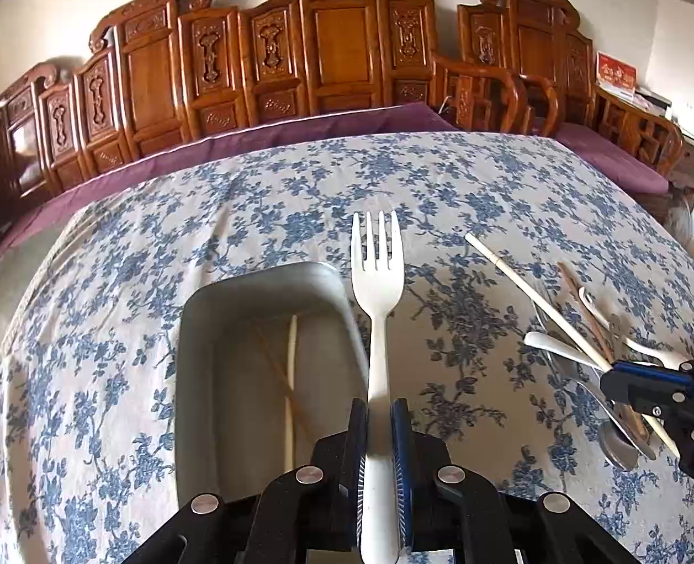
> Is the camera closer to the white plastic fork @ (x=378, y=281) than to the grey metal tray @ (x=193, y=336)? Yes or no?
Yes
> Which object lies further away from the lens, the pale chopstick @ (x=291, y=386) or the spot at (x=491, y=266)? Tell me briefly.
The spot at (x=491, y=266).
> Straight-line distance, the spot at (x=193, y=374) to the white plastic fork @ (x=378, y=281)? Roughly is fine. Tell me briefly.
Approximately 15 centimetres.
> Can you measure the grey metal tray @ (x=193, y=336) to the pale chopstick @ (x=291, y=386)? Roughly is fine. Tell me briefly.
Around 8 centimetres.
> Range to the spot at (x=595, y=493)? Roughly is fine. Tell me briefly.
15 centimetres from the camera.
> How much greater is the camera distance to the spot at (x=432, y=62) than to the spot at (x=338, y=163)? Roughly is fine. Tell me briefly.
Around 53 centimetres, I think.
